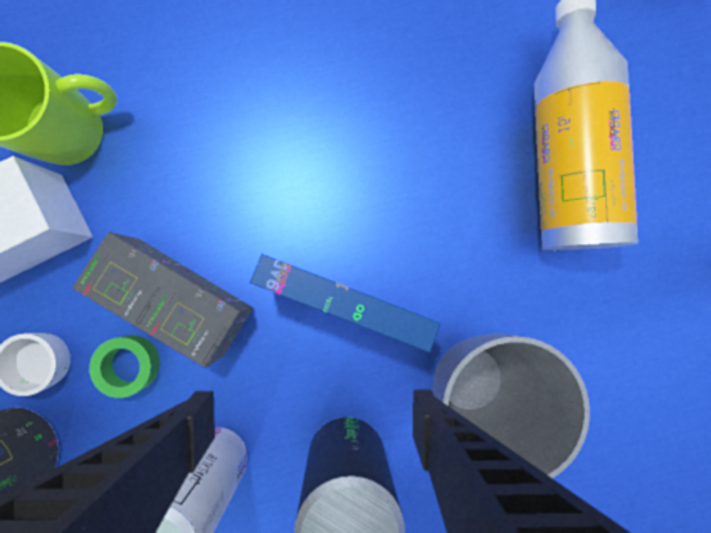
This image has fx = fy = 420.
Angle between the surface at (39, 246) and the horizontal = 90°
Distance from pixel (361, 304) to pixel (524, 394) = 16.6 centimeters
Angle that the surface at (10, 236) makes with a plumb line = 89°
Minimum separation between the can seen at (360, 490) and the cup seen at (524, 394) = 4.5 centimeters
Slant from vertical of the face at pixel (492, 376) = 89°
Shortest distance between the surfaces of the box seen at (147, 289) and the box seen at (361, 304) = 2.5 centimeters
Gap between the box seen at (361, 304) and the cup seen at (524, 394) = 1.7 centimeters
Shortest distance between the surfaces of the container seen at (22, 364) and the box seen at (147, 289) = 5.7 centimeters
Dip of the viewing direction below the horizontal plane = 87°
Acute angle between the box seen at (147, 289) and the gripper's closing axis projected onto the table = 31°
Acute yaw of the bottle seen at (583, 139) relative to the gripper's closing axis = 88°
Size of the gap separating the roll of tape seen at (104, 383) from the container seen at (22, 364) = 2.5 centimeters
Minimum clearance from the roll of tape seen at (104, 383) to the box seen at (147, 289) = 2.0 centimeters
